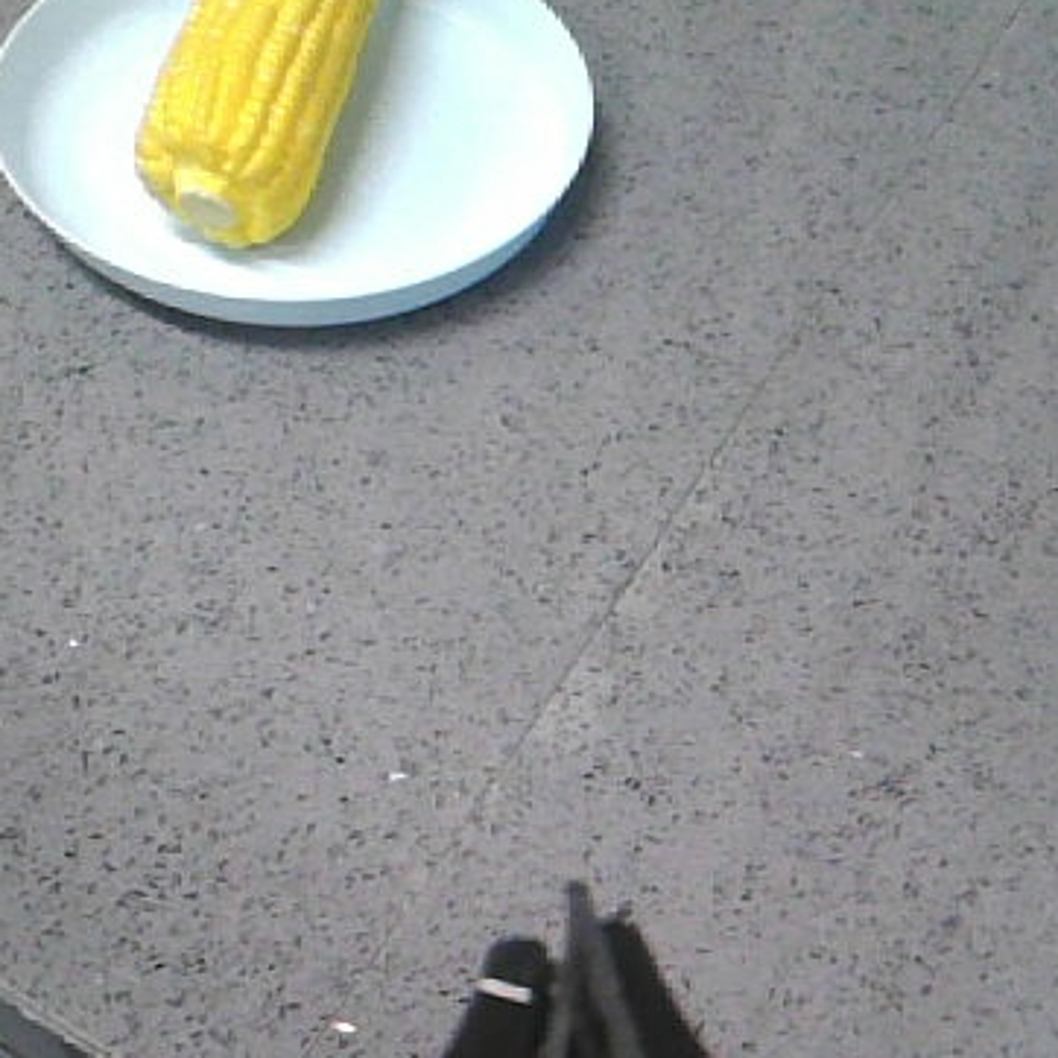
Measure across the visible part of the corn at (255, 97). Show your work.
Actual size ≈ 4.9 cm
Endpoints: (165, 66), (333, 125)
Size in the image = √((333 − 165)² + (125 − 66)²) = 178 px
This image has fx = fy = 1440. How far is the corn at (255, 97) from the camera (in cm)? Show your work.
Depth = focal length × actual size ÷ size in the image = 1440 × 4.9 ÷ 178 = 39.6 cm
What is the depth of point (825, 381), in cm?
42.4
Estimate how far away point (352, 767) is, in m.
0.344
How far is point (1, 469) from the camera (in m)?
0.385
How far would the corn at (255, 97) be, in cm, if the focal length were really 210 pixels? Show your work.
Depth = focal length × actual size ÷ size in the image = 210 × 4.9 ÷ 178 = 5.8 cm
